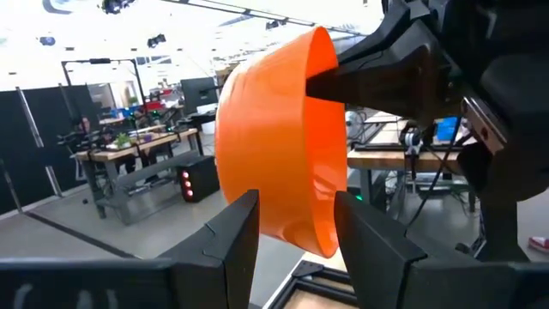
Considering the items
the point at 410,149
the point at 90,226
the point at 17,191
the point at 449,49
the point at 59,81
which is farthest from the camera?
the point at 59,81

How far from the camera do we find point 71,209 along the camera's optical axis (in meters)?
3.371

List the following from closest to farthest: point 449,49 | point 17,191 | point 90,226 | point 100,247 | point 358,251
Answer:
point 358,251
point 449,49
point 100,247
point 90,226
point 17,191

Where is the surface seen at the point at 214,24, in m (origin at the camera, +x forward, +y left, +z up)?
(4.943, 1.118, 2.370)

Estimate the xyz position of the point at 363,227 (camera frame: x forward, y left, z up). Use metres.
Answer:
(0.080, -0.025, -0.020)

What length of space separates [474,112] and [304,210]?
0.356 ft

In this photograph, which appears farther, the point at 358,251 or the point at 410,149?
the point at 410,149

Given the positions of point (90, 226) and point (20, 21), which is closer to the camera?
point (90, 226)

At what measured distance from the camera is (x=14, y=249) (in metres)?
2.565

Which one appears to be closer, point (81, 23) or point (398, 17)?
point (398, 17)

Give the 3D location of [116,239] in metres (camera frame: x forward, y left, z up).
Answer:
(2.579, 1.501, -0.768)

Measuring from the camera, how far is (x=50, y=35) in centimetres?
374.7

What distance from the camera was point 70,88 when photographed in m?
3.378

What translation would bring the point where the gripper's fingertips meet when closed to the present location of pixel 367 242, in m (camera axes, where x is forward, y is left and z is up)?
(-0.032, -0.015, -0.005)

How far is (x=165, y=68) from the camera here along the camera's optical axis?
4.644 m

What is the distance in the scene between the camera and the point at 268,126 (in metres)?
0.135

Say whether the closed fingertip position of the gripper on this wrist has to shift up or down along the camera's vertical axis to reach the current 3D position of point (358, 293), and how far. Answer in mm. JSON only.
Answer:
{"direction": "down", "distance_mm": 23}

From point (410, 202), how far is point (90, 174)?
316.2 cm

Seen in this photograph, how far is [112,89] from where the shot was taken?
3.803 m

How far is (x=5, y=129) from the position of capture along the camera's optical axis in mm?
3277

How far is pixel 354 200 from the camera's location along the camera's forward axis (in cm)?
9.6

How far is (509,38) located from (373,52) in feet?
0.238

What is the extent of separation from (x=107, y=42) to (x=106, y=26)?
24.5cm

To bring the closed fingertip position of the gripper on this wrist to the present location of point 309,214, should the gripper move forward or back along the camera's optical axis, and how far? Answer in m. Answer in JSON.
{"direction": "forward", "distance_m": 0.025}

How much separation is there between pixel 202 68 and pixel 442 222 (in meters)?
4.391

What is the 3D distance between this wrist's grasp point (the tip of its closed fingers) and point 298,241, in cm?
5.0

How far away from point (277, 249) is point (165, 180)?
1.900 m
